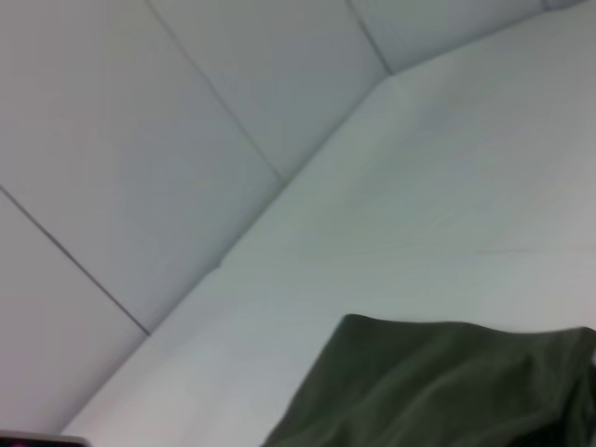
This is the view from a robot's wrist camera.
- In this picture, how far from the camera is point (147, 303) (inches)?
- 37.6 in
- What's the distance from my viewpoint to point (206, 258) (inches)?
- 40.4 in
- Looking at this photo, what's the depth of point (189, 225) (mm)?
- 1008 mm
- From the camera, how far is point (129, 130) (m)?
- 0.947 m
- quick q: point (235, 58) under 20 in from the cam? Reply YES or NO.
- NO
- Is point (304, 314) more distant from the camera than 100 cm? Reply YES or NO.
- NO
